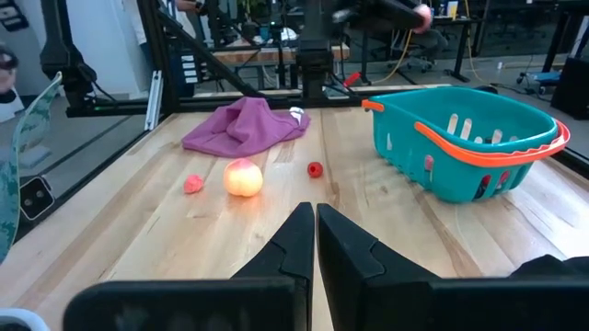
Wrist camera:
The surface at <572, 214> and the surface at <435, 202> sit about one hundred forty-nine millimetres from each other.
The surface at <405, 286> and the surface at <253, 93> sit about seven hundred thirty-six millimetres from each other.
The surface at <168, 15> and the surface at <38, 175> sit about four hundred fifty-four millimetres from each other.
From the viewpoint, the surface at <38, 175> is farther than the surface at <405, 286> by approximately three hundred forty-five millimetres.
Seen from the camera, of the surface at <253, 93> and the surface at <572, 214> the further one is the surface at <253, 93>.
